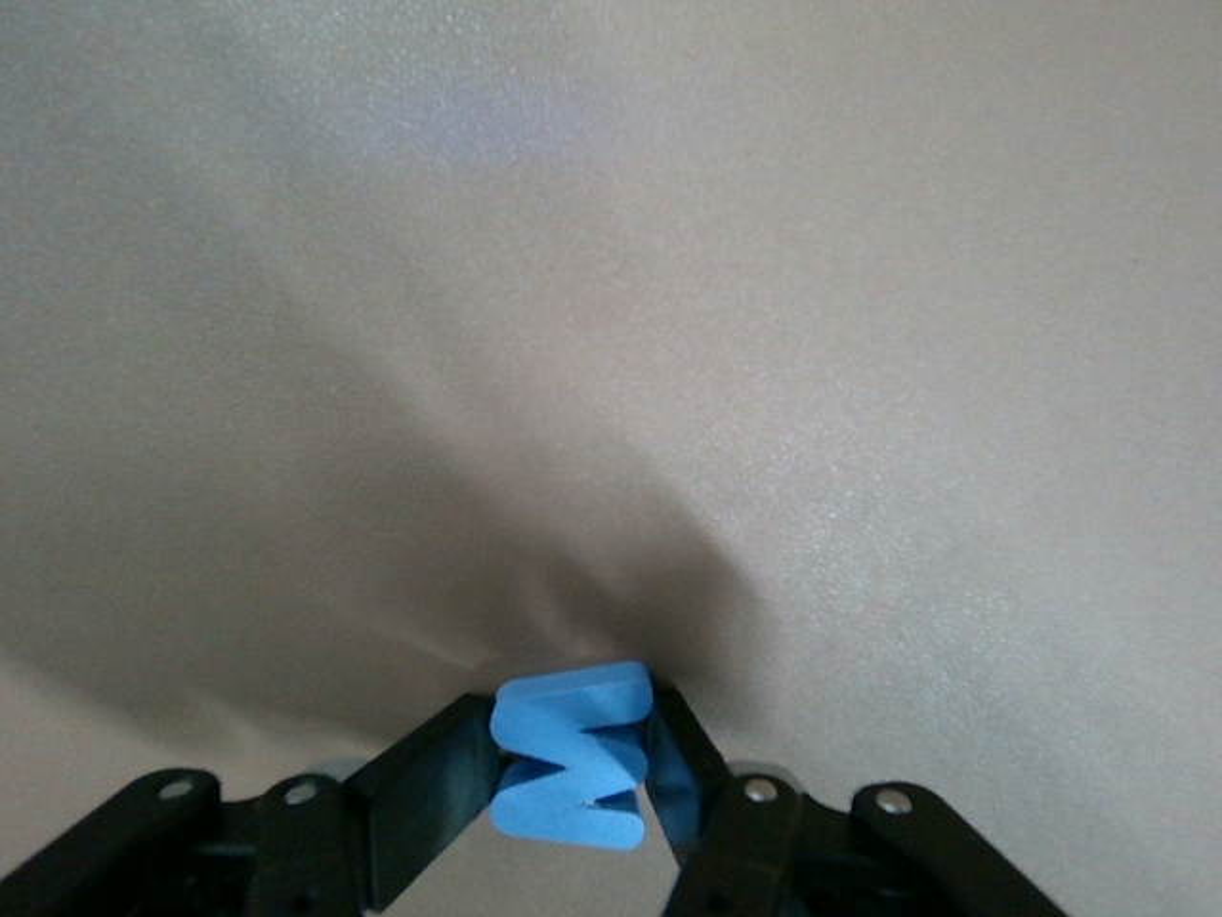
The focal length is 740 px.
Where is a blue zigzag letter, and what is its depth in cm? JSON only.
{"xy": [569, 721], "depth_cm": 13.8}
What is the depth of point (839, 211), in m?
0.130
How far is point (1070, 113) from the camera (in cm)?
12.8
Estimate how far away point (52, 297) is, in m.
0.124
